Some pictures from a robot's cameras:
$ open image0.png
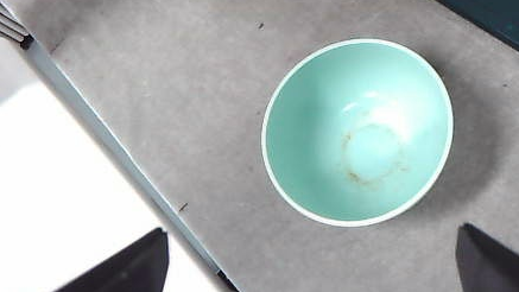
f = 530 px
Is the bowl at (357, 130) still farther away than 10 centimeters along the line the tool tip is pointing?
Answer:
Yes
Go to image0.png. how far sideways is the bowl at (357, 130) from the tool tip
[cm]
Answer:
Right 3.2 centimeters
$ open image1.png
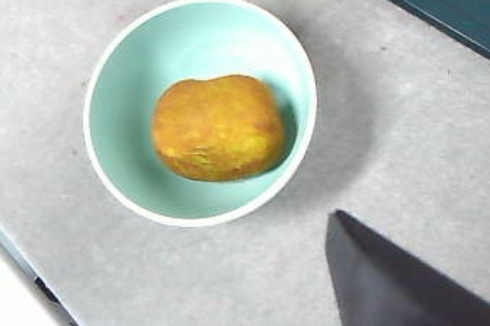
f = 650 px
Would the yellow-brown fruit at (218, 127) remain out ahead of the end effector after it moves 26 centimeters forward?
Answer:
No
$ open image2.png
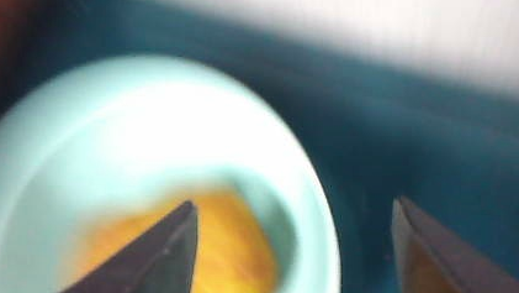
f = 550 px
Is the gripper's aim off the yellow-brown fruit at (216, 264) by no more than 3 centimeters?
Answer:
No
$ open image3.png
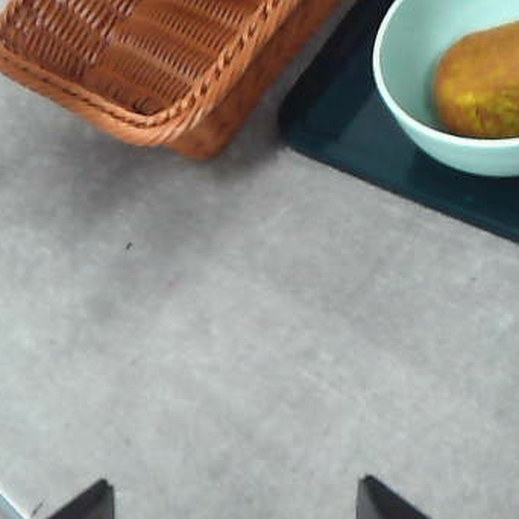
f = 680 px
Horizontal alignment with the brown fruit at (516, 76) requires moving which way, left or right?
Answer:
Right
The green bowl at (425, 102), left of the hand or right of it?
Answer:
Right
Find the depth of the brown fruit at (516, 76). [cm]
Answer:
Roughly 29.8 centimeters
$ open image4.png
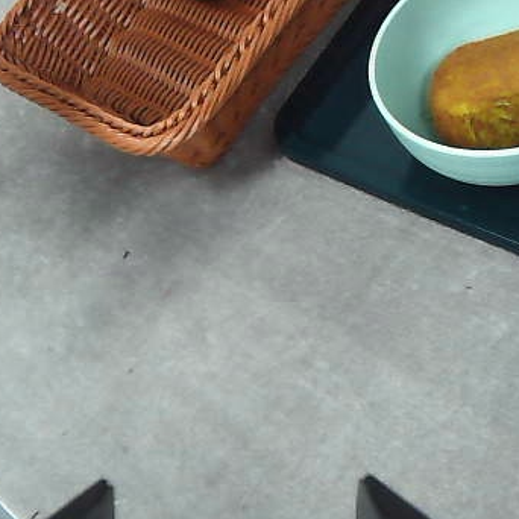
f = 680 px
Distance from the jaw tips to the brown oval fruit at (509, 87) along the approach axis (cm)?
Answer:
Roughly 21.6 centimeters
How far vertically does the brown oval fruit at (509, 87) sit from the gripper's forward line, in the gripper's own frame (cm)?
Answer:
Up 6.5 centimeters
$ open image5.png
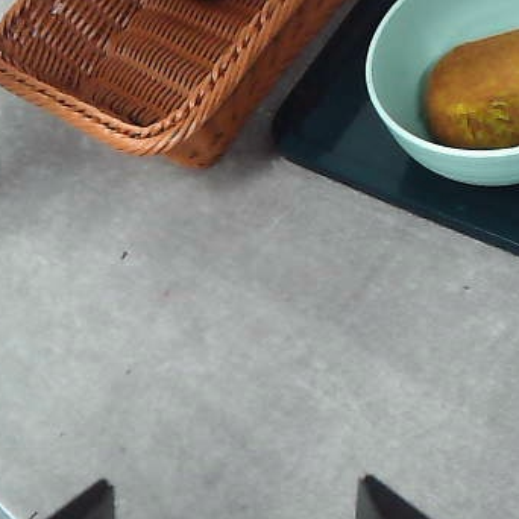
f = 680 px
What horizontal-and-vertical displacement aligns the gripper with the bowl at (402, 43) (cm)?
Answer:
Right 8.3 centimeters, up 8.4 centimeters
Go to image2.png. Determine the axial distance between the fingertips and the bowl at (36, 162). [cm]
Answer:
Roughly 9.5 centimeters
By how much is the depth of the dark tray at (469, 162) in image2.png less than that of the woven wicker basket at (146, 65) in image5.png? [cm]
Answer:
22.3 centimeters
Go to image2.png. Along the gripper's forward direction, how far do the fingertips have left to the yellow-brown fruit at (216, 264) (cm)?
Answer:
Roughly 5.3 centimeters
